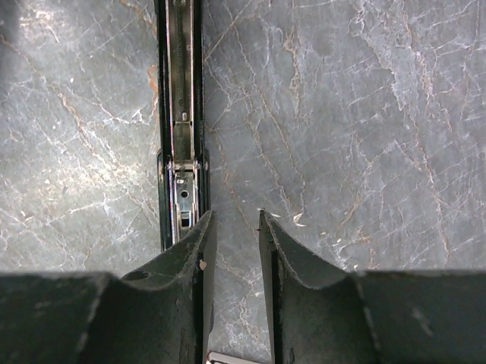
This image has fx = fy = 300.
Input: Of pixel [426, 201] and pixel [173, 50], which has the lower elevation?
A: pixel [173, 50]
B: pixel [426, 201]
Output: B
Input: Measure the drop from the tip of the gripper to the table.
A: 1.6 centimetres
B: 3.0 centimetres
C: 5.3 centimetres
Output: C
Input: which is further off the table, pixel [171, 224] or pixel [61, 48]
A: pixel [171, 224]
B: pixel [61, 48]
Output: A
